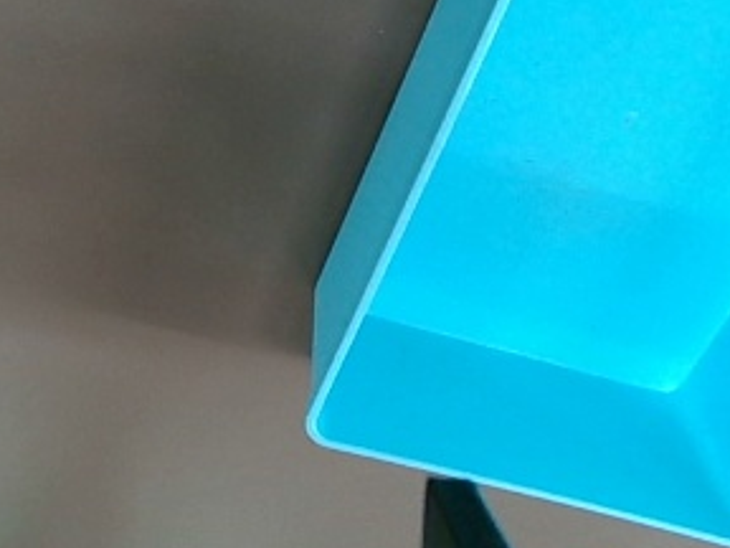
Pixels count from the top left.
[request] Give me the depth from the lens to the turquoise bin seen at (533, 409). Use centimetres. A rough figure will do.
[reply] Maybe 54cm.
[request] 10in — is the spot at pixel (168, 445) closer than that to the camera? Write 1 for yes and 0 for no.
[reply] 0
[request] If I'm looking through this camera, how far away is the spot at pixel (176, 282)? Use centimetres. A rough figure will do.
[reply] It's 53cm away.
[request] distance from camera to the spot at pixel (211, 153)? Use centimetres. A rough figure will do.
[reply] Depth: 49cm.
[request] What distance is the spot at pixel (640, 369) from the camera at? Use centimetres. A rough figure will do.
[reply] Depth: 59cm.
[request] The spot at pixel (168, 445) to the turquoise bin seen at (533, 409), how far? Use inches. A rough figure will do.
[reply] Looks like 8in.
